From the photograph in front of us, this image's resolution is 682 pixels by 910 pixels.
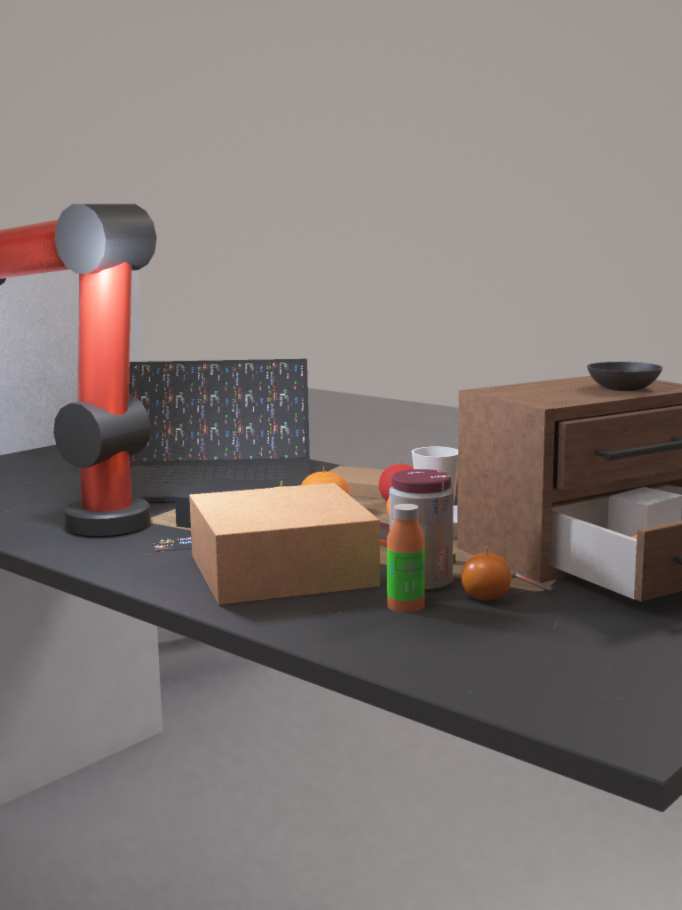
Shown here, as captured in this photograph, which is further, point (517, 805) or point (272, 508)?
point (517, 805)

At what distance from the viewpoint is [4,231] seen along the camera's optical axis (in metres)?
1.737

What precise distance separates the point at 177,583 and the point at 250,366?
0.786 metres

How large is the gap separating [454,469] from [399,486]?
0.362 metres

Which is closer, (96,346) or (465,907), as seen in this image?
(96,346)

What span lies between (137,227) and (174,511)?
0.480m

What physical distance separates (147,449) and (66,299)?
17.79 inches

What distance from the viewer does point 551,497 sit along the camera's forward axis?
1430 millimetres

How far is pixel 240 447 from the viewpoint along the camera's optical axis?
2.117m

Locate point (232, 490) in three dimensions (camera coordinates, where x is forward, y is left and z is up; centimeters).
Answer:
(175.4, 17.5, -5.7)

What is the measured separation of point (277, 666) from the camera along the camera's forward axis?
125.0 cm

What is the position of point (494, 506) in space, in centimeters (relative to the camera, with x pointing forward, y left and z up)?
(151.4, -21.3, -7.2)

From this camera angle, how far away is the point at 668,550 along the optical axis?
133.2cm

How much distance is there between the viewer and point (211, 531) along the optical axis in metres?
1.389

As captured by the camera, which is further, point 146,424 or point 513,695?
point 146,424

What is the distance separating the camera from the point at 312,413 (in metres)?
7.021

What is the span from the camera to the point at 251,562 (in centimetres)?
138.2
